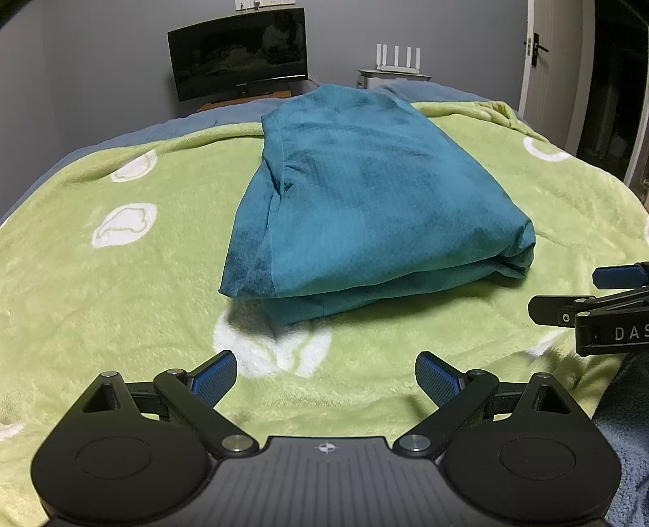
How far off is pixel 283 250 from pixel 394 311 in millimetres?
113

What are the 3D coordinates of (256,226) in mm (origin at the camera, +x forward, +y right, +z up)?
(294, -64, 58)

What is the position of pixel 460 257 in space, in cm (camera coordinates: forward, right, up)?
(23.9, 11.9, 2.4)

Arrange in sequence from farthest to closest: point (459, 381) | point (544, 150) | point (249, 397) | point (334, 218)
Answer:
point (544, 150) > point (334, 218) > point (249, 397) > point (459, 381)

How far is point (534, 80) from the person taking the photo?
1.23m

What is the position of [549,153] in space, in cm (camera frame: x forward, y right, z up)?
(45.1, 47.3, 27.4)

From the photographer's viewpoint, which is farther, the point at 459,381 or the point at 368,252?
the point at 368,252

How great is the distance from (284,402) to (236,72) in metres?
1.74

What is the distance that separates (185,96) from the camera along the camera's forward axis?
53.18 inches

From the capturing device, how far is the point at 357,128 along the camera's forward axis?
1.216 ft

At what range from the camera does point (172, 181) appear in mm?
467

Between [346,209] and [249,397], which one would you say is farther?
[346,209]

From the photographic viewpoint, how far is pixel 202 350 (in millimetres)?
240

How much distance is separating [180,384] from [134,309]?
0.766 ft

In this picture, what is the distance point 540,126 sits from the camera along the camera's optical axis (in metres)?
1.49

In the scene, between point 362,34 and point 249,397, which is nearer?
point 249,397

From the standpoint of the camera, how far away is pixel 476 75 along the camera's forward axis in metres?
1.40

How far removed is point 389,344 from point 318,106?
0.40m

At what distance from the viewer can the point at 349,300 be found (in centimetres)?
25.4

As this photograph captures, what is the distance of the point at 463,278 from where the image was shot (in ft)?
0.86

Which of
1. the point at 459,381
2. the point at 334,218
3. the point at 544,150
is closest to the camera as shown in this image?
the point at 459,381

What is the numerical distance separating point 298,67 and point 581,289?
5.557 feet

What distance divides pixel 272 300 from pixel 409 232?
130 mm
